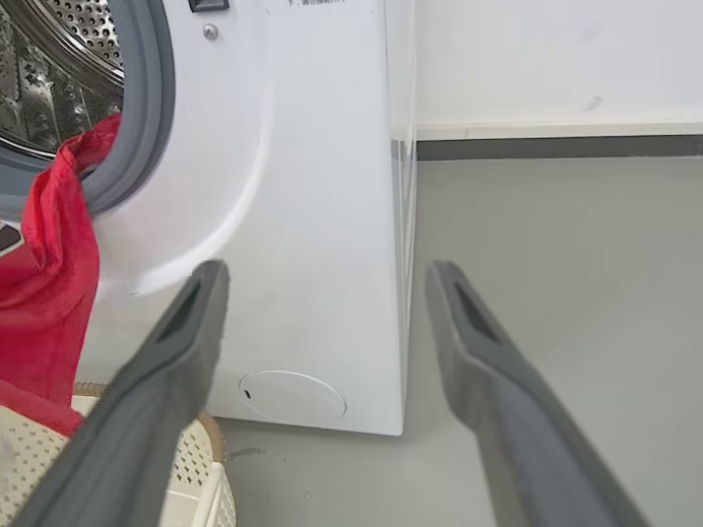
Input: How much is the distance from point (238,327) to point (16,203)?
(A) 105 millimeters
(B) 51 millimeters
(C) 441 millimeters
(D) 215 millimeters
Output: D
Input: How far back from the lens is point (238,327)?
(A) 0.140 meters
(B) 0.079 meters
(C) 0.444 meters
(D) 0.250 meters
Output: C
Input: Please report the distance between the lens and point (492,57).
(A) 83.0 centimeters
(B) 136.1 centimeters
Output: A
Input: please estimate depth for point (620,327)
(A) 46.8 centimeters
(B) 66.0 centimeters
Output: B
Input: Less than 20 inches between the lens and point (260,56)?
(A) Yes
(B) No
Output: A
